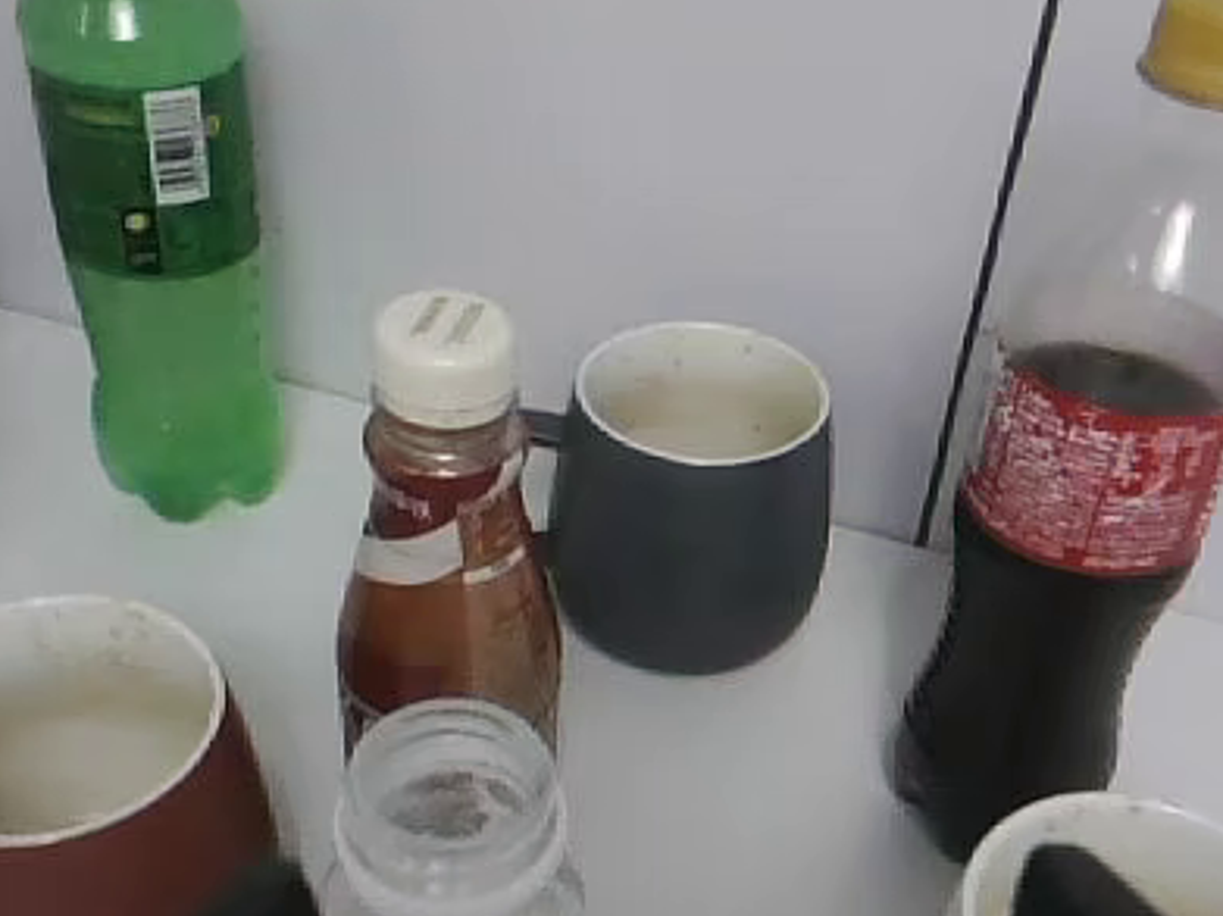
Approaching the red-brown mug @ (54, 780) to sweep it over to the black mug @ (689, 536): come at it from the left or right, in camera terms?
1) left 2) right
Answer:
1)
Suppose a bug flipped the camera feed horizontally. Would the black mug @ (689, 536) then show up to the right or left of the red-brown mug @ (54, 780)?
1) left 2) right
Answer:
1)
If you swept your eyes down from the top edge of the picture, which of the red-brown mug @ (54, 780) or the black mug @ (689, 536) would you come to first?
1) the black mug 2) the red-brown mug
Answer:
1)
